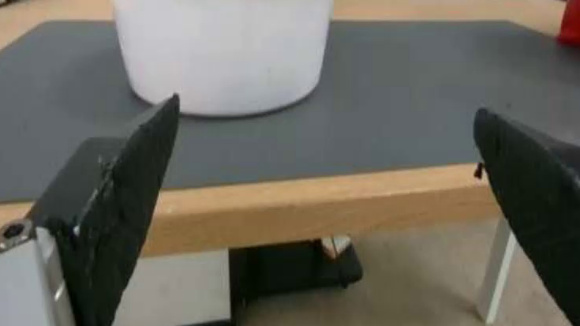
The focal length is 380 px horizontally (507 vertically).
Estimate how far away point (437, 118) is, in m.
0.358
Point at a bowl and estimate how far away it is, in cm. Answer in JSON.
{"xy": [221, 28], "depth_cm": 29.8}
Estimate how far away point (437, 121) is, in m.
0.352
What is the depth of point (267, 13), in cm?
30.5
